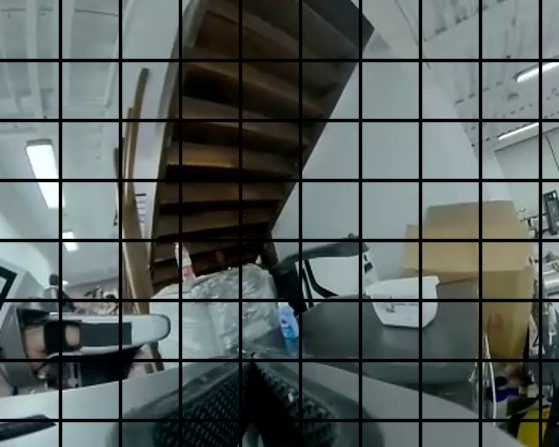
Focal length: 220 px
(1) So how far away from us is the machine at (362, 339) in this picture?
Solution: 46 centimetres
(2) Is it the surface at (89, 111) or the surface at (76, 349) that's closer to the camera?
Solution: the surface at (76, 349)
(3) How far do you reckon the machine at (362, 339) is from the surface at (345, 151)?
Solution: 158 centimetres
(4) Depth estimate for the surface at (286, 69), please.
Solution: 135 centimetres
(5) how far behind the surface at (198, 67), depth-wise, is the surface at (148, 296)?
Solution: 48 centimetres
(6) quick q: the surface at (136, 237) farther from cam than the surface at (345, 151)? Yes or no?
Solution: no
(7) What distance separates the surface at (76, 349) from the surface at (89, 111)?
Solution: 182 centimetres
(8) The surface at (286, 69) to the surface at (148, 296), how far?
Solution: 187 centimetres
